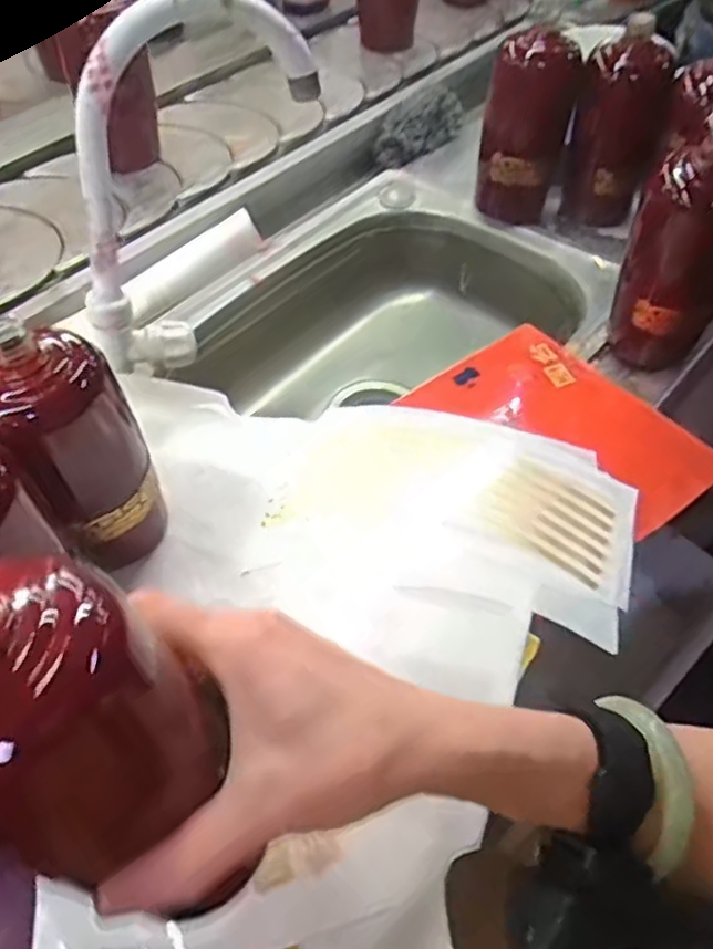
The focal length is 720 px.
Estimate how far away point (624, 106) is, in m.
0.670
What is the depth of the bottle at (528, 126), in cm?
72.4
